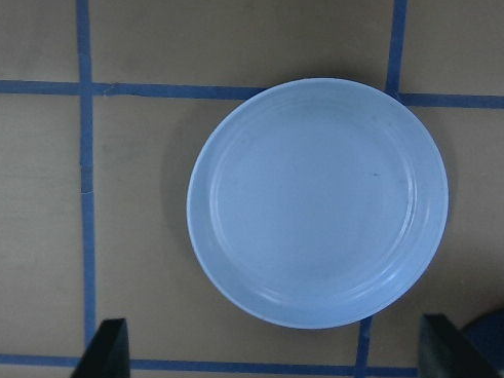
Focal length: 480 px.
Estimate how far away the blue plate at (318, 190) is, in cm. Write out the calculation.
True size ≈ 20.0 cm
Edge pixels: (187, 203), (447, 203)
Size in the image = 447 - 187 = 260 px
Depth = focal length * true size / size in the image = 480 * 20.0 / 260 = 36.9 cm
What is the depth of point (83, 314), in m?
0.412
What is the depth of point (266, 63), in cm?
37.1
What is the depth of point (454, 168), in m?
0.385
